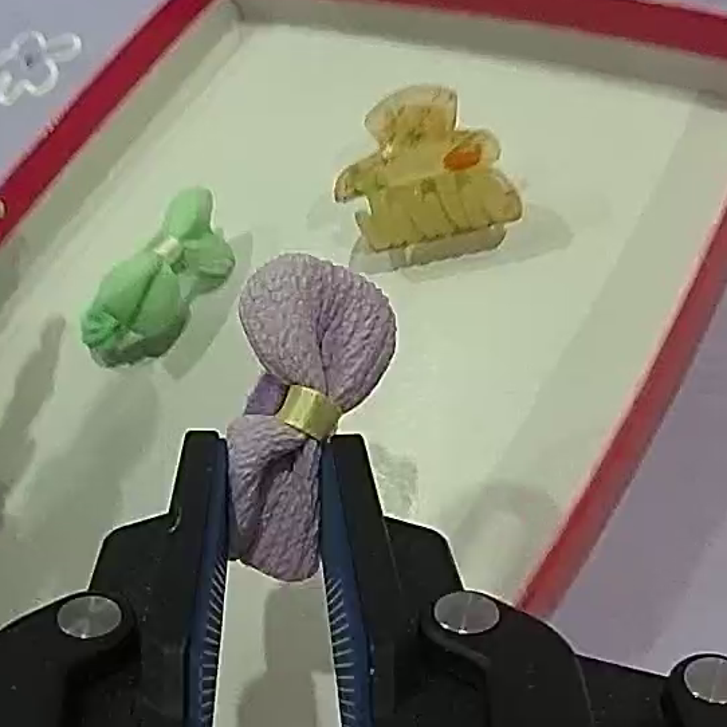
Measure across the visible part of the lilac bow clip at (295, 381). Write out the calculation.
Actual span: about 5.1 cm
Endpoints: (233, 556), (337, 267)
Span in the image = sqrt((337 - 233)^2 + (556 - 267)^2) = 307 px
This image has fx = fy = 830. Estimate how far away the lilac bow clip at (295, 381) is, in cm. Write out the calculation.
Distance from the camera = focal length * actual span / span in the image = 830 * 5.1 / 307 = 13.8 cm
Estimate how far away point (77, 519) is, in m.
0.207
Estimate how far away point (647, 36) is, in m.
0.194
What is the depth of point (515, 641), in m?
0.070
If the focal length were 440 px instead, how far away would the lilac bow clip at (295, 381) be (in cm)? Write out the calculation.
Distance from the camera = focal length * actual span / span in the image = 440 * 5.1 / 307 = 7.3 cm
